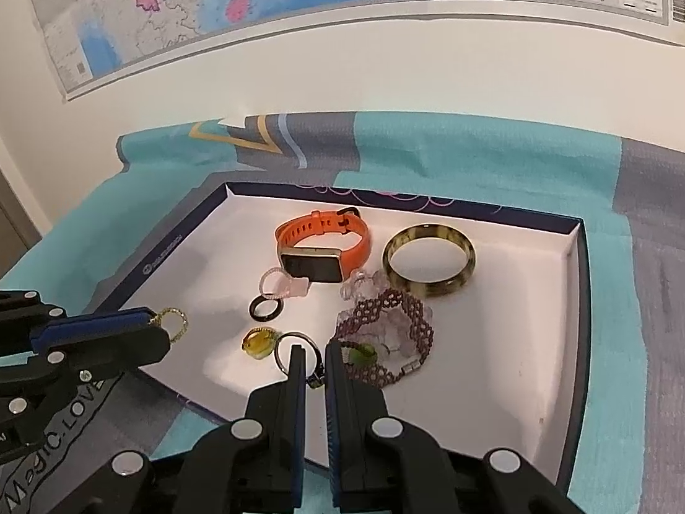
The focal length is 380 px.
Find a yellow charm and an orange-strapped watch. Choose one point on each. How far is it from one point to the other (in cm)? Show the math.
Yellow charm: at (259, 341), depth ≈ 21.9 cm
Orange-strapped watch: at (328, 265), depth ≈ 24.2 cm
Difference across the image ≈ 6.0 cm
Depth difference = 24.2 - 21.9 = 2.3 cm
Straight-line distance = √(difference across the image² + depth difference²) = √(6.0² + 2.3²) = 6.4 cm
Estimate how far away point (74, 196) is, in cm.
90.2
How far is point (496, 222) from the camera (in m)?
0.231
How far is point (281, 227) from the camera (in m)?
0.284
